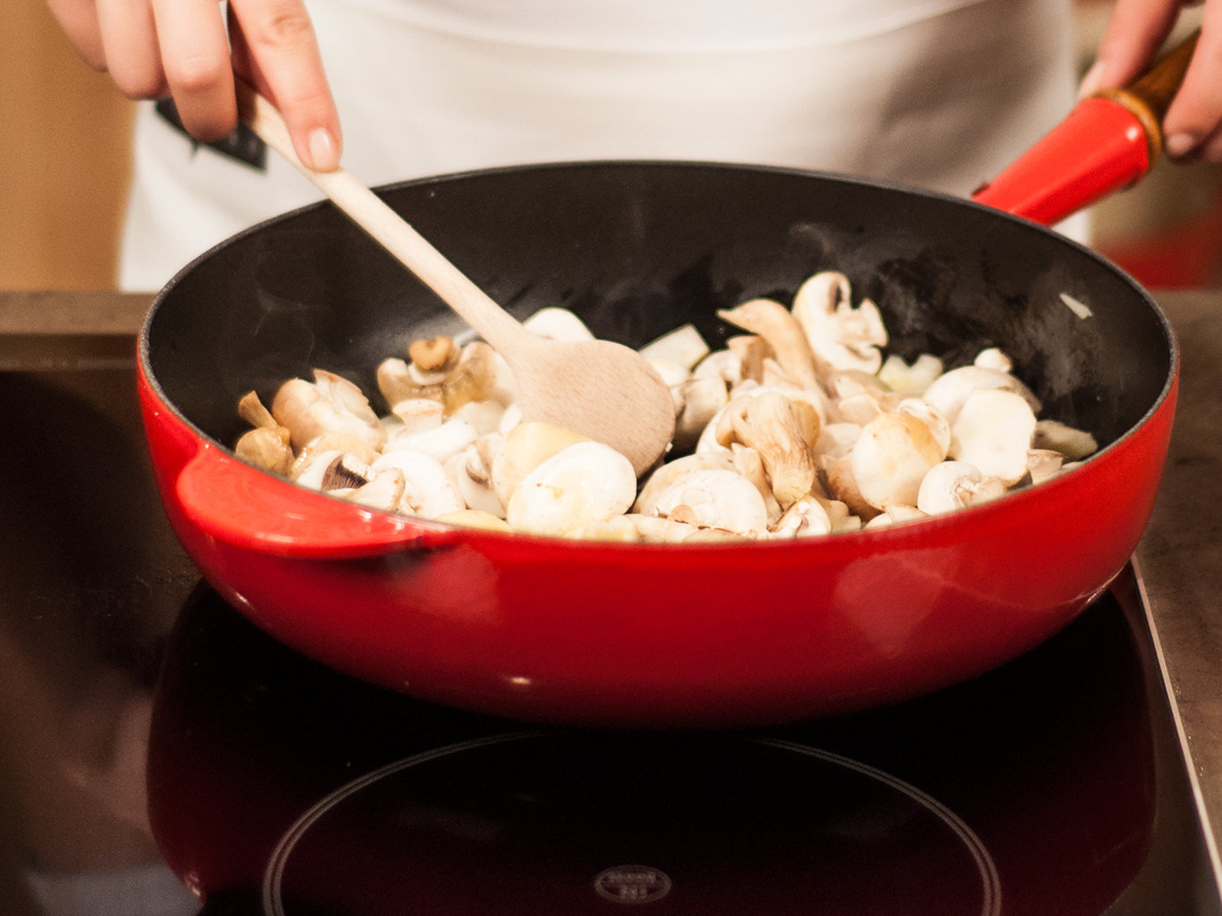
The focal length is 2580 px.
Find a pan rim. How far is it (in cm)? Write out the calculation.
Position in the image: (646, 551)
Edges: (137, 370), (1176, 370)
Apparent span = 1176 - 137 = 1039 px
Physical span ~ 24.2 cm
Distance from the camera = focal length * physical span / apparent span = 2580 * 24.2 / 1039 = 60.1 cm
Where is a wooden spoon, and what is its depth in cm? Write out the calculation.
Position in the image: (536, 364)
Edges: (249, 121), (663, 448)
Apparent span = sqrt((663 - 249)**2 + (448 - 121)**2) = 528 px
Physical span ~ 15.7 cm
Distance from the camera = focal length * physical span / apparent span = 2580 * 15.7 / 528 = 76.7 cm
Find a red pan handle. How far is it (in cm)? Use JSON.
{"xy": [1141, 110], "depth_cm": 84.7}
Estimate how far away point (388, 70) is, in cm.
104.7
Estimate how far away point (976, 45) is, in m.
1.07
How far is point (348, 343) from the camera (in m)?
0.85
